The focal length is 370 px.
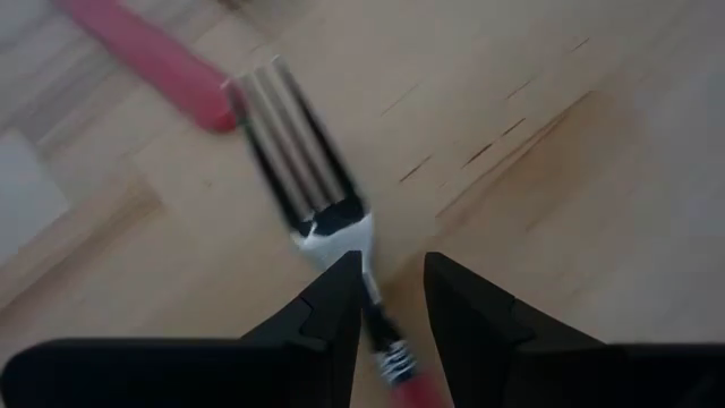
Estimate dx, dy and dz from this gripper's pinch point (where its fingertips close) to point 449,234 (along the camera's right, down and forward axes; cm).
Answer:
(1.8, -1.0, 1.2)

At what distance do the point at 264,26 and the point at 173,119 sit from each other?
0.159 ft

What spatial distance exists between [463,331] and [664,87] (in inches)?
4.68

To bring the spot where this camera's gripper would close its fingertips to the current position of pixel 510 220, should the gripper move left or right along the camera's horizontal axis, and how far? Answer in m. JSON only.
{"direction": "right", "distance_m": 0.038}

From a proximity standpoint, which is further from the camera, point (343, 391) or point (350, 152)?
point (350, 152)

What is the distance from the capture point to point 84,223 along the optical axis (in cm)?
12.9

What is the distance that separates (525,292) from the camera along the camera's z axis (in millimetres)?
118

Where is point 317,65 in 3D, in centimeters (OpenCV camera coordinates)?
(-1.7, -5.2, 13.4)

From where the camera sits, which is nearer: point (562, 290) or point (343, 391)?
point (343, 391)

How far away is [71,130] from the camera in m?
0.135

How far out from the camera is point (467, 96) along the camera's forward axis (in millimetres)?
129

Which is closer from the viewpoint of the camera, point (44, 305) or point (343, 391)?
point (343, 391)

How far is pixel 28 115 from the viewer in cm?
13.7

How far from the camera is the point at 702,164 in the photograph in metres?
0.121

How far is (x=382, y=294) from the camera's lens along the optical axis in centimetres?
12.0

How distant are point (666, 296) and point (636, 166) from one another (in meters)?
0.043

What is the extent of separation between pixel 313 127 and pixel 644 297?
12.2 centimetres

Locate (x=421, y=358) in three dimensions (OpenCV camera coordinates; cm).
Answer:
(1.8, 4.8, 11.6)

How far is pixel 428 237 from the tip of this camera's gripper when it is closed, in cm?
1.9

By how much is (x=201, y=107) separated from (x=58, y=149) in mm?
58

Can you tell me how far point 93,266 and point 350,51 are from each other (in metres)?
0.118

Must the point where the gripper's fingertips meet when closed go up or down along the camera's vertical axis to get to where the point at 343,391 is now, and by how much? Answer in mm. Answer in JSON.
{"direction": "down", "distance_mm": 18}

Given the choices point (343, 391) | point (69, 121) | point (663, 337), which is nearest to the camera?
point (343, 391)

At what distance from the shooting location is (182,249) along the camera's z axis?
0.411 feet

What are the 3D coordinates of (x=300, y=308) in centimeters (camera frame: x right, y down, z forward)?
(-1.2, 1.9, 6.9)

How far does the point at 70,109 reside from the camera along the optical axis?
0.136m

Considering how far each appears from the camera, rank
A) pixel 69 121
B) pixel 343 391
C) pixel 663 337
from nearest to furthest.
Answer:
pixel 343 391 < pixel 663 337 < pixel 69 121
